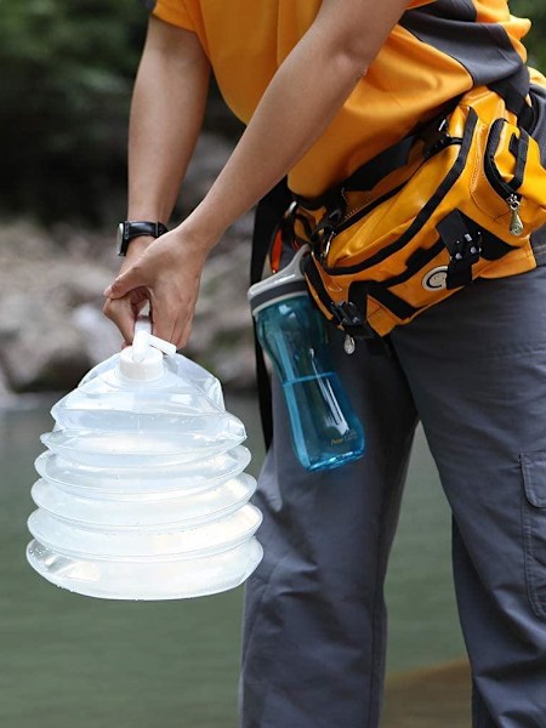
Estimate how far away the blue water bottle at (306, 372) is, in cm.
297.8
